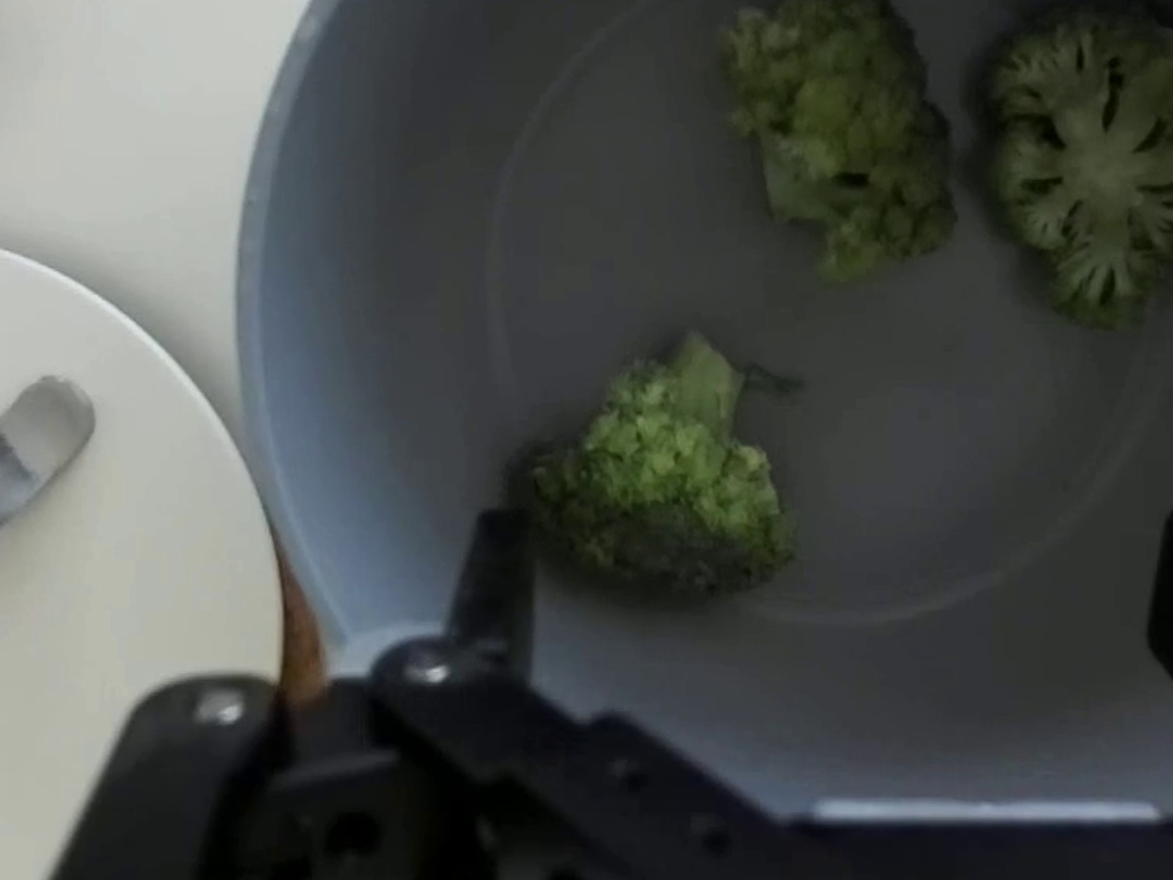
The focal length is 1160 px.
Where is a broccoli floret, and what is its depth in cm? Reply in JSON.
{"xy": [842, 123], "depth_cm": 23.7}
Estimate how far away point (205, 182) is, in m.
0.302
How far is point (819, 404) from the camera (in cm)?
28.5
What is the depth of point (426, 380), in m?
0.247
